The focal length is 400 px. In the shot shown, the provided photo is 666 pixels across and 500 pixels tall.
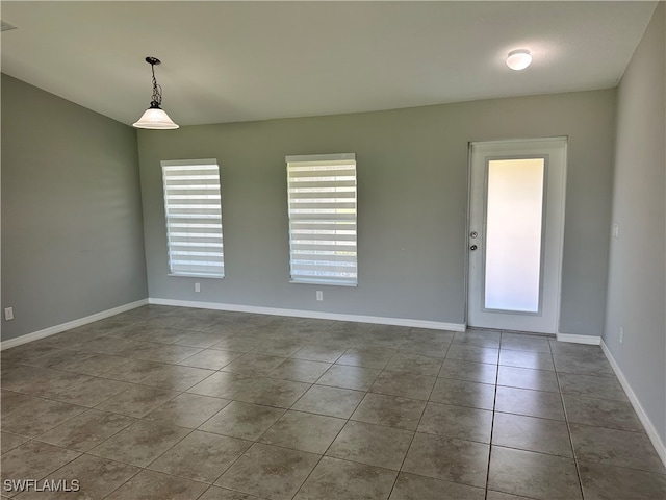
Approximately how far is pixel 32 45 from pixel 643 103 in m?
4.73

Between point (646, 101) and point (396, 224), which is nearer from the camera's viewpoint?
point (646, 101)

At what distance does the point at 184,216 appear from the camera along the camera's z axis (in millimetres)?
5391

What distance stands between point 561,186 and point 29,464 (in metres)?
4.64

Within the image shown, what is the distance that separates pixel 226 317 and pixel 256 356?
1.46 m

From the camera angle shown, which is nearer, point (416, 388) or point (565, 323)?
point (416, 388)

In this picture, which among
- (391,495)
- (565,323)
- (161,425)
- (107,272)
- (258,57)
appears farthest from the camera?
(107,272)

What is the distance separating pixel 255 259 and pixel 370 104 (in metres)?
2.32

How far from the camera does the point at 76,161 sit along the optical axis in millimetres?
4664

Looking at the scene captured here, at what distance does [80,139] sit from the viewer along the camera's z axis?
4691mm

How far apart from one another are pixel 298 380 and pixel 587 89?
361 centimetres

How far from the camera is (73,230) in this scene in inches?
184

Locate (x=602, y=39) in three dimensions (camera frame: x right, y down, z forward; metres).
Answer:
(1.89, -1.48, 2.84)

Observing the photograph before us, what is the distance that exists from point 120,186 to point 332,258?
9.65ft

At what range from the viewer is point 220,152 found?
16.8 feet

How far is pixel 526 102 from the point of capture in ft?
12.7

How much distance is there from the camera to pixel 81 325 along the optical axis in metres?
4.77

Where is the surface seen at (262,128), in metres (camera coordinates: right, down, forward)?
(-0.85, -1.46, 4.88)

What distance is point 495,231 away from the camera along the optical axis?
4227 millimetres

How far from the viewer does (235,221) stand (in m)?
5.14

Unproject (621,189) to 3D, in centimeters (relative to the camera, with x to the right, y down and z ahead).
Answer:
(235, -50, 329)

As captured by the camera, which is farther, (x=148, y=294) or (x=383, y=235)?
(x=148, y=294)

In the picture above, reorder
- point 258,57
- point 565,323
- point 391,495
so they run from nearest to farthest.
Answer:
point 391,495
point 258,57
point 565,323
